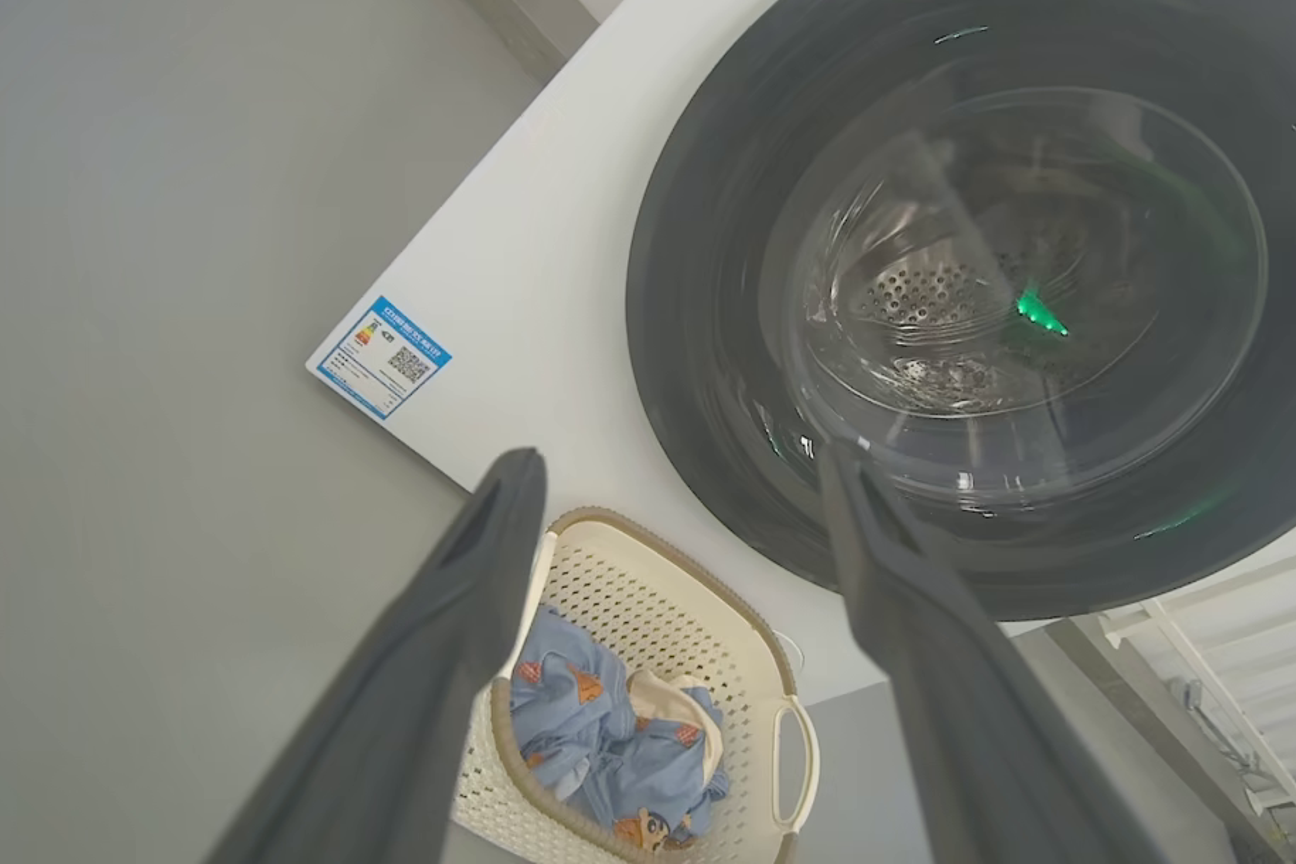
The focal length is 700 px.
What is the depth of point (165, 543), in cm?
42.8
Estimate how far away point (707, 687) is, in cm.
62.0
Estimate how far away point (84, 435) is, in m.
0.424
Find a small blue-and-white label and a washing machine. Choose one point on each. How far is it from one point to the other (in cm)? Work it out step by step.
Small blue-and-white label: at (384, 359), depth ~ 52.6 cm
Washing machine: at (1046, 174), depth ~ 41.7 cm
Difference across the image ~ 45.9 cm
Depth difference = 52.6 - 41.7 = 10.9 cm
Straight-line distance = sqrt(difference across the image**2 + depth difference**2) = sqrt(45.9**2 + 10.9**2) = 47.2 cm
